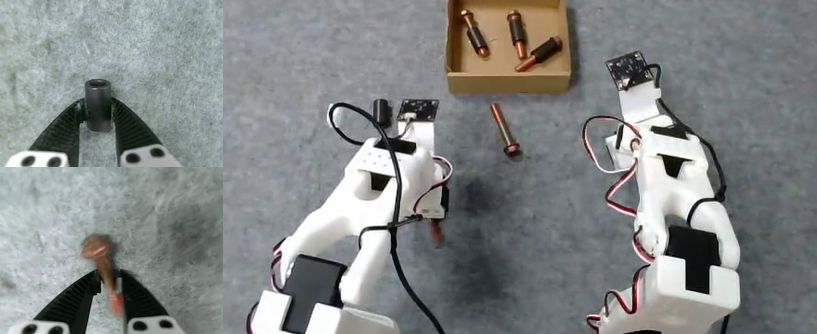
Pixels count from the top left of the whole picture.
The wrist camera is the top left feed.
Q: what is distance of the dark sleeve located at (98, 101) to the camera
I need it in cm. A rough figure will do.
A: 11 centimetres
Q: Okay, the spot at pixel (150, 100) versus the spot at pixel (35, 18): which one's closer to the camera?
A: the spot at pixel (35, 18)
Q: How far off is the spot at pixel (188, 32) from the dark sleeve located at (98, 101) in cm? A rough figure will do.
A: 10 centimetres
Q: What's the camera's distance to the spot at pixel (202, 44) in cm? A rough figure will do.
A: 14 centimetres
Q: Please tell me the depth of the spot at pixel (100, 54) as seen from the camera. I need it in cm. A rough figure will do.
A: 12 centimetres
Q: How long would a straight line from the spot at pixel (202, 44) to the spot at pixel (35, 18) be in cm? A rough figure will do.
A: 14 centimetres
